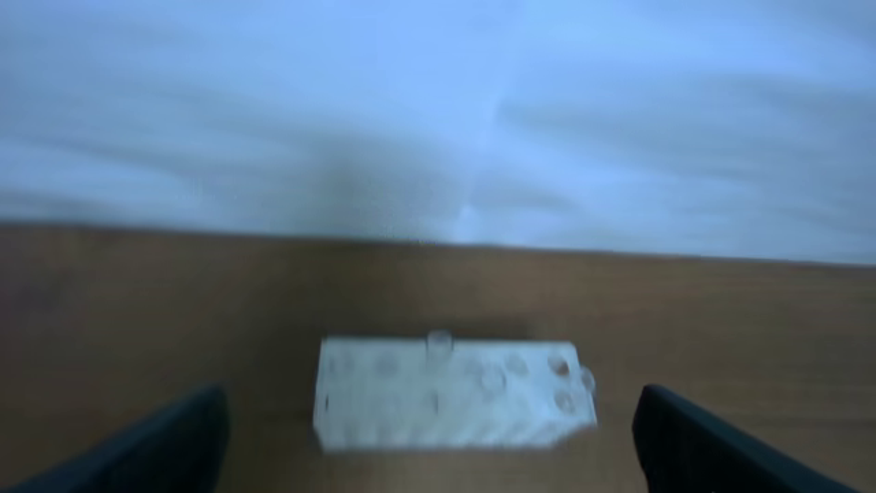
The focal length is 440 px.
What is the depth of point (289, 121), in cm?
33.4
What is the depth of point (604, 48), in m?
0.289
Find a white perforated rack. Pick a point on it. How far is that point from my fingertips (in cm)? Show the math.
Where the fingertips would meet: at (430, 411), depth ≈ 9.7 cm
White perforated rack: at (433, 392), depth ≈ 28.8 cm
Forward = object depth - fingertip depth = 28.8 - 9.7 = 19.1 cm
Right of the fingertips ≈ 0.2 cm
Down from the fingertips ≈ 5.8 cm
Straight-line distance = √(forward² + right² + down²) = √(19.1² + 0.2² + 5.8²) = 20.0 cm
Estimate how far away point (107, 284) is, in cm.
39.5
